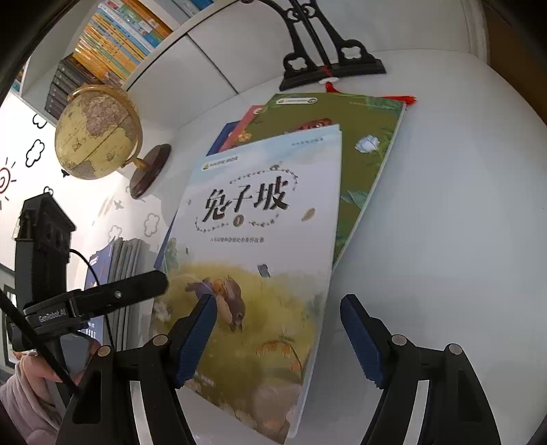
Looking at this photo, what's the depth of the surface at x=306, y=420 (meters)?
0.119 meters
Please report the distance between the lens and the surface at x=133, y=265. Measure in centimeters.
26.9 centimeters
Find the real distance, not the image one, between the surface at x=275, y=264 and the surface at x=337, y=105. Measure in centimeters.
19.7 centimeters
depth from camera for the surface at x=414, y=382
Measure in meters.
0.046 meters
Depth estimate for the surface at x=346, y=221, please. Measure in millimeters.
149 millimeters
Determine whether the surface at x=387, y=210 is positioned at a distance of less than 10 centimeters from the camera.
no
